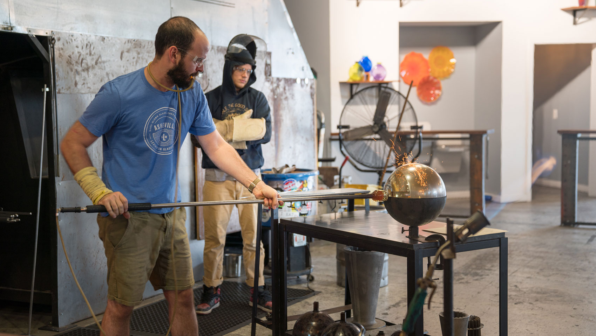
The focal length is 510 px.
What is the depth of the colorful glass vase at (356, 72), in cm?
769.9
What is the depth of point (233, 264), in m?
4.44
